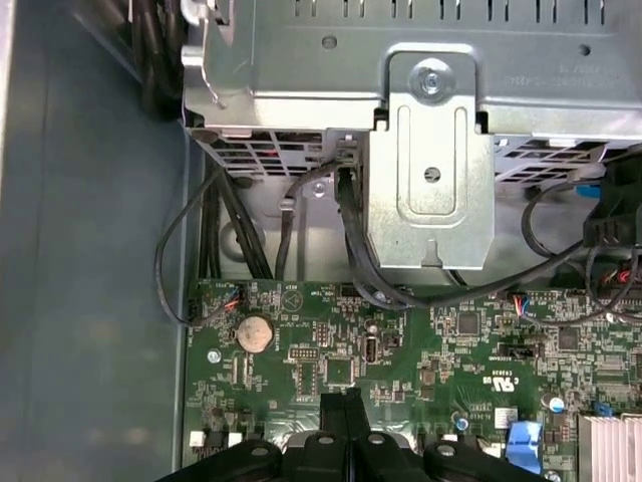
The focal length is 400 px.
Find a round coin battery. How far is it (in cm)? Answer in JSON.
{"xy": [254, 332], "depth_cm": 22.3}
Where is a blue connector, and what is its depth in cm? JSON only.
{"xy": [523, 442], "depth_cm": 22.1}
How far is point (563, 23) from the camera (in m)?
0.154
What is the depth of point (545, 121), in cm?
15.5
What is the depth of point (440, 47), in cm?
15.4
